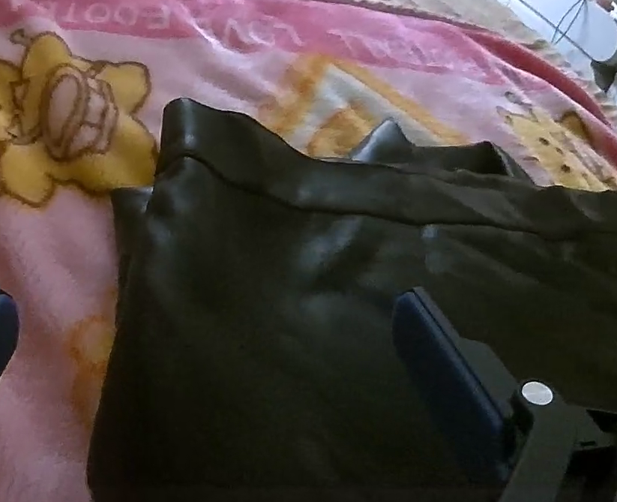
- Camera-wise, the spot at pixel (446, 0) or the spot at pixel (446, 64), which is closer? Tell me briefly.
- Looks like the spot at pixel (446, 64).
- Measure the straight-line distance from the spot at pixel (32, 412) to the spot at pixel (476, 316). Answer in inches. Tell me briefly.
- Straight line: 8.7 inches.
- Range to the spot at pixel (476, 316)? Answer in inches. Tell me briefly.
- Depth: 9.5 inches.
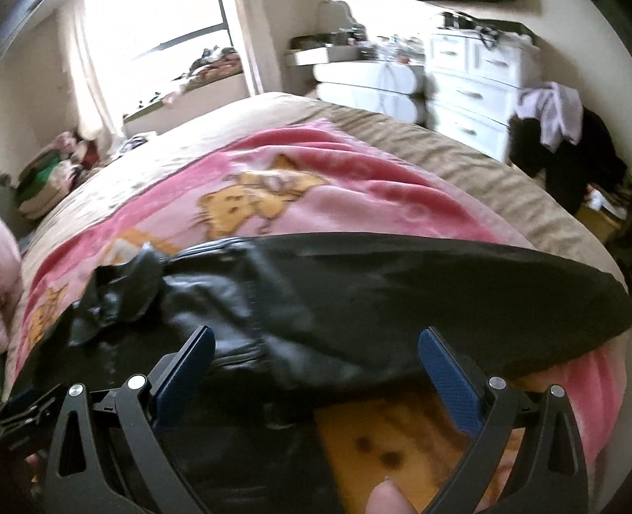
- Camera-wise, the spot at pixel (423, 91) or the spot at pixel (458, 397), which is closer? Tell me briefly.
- Looks like the spot at pixel (458, 397).
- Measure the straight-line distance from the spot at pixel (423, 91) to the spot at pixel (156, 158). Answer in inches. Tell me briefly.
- Straight line: 53.2 inches.
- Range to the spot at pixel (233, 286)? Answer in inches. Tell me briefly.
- Depth: 9.6 inches.
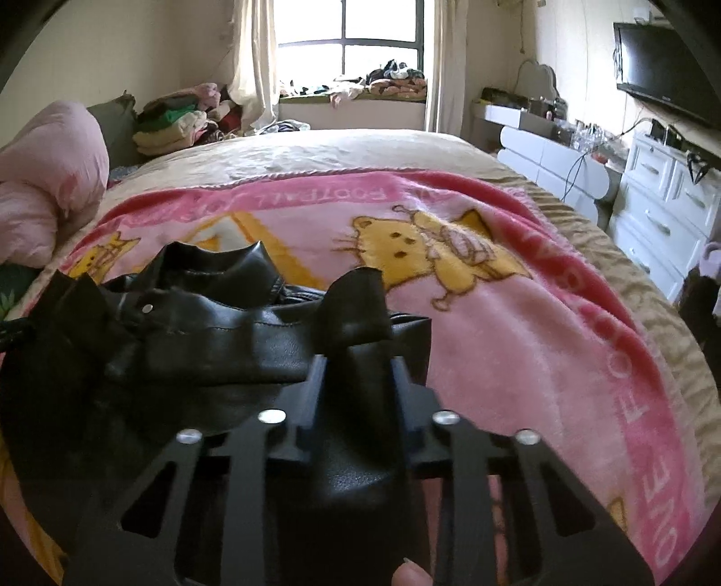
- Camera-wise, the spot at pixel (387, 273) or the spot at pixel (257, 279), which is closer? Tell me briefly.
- Looks like the spot at pixel (257, 279).
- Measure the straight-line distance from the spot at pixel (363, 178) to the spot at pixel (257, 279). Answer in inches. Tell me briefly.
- Straight line: 14.3 inches.
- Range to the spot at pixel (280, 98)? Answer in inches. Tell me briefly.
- Depth: 82.0 inches.
